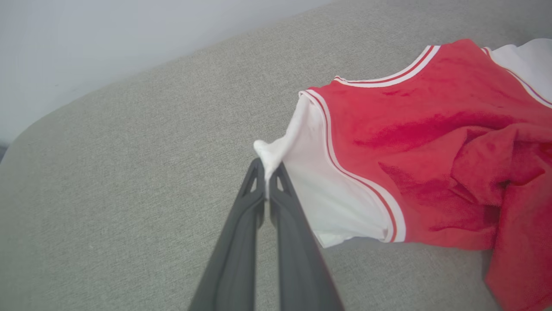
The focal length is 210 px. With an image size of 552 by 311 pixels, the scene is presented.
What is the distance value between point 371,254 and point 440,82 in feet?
0.71

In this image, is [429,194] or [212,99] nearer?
[429,194]

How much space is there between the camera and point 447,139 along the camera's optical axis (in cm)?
19.9

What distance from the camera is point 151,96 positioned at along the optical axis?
316mm

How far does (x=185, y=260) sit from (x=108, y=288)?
83mm

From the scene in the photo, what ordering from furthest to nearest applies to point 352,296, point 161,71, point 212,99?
point 161,71
point 212,99
point 352,296

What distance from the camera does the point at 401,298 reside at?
17.8cm

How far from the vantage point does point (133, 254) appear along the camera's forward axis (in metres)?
0.21

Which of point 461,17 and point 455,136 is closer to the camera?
point 455,136

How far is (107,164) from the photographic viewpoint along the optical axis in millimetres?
262

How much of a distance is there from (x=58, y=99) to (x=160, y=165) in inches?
19.79

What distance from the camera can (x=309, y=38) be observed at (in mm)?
333

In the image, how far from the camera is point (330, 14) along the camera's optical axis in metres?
0.36

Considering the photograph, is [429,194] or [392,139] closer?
[429,194]

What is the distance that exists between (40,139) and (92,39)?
25.0 cm

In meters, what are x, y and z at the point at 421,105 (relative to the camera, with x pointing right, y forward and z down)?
(0.163, 0.230, -0.048)

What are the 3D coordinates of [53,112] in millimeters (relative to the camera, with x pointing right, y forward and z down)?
(-379, 343, -63)

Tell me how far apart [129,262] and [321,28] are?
1.337 feet

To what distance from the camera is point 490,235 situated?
17.6cm

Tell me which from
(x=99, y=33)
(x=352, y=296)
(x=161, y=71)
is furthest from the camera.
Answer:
(x=99, y=33)

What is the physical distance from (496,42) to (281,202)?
422 millimetres

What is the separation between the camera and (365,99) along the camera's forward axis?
0.24 m

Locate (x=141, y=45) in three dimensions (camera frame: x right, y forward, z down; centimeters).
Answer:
(-31.0, 48.0, -24.1)
